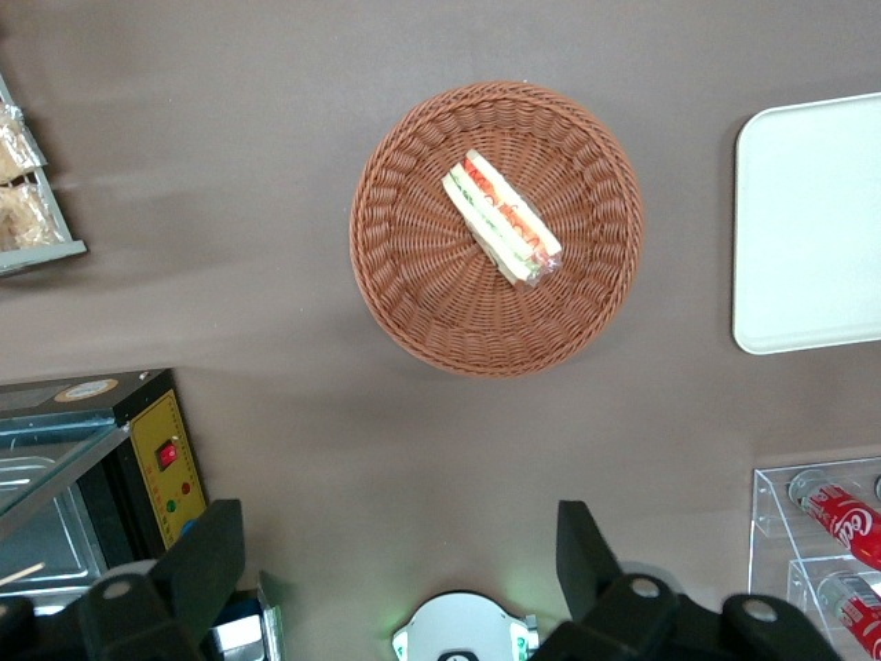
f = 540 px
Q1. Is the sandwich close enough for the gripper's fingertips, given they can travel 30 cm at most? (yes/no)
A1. No

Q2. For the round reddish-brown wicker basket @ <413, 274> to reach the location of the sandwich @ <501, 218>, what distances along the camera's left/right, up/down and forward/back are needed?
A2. Right by 8.6 cm, up by 4.0 cm, back by 9.8 cm

